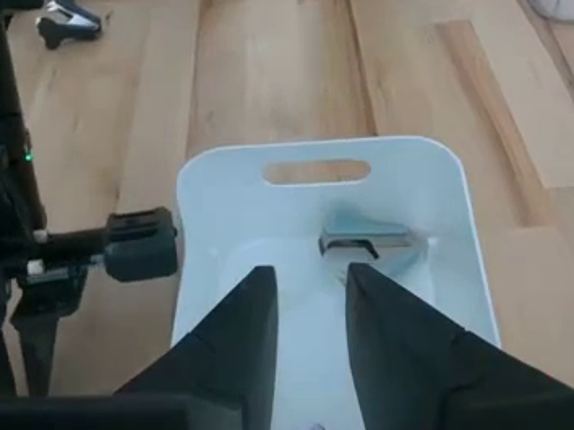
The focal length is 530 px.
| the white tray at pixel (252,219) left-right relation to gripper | Left. |
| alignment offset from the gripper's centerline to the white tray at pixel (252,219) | Left: 0.7 in; down: 2.4 in. |
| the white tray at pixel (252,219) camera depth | 11.8 in. |
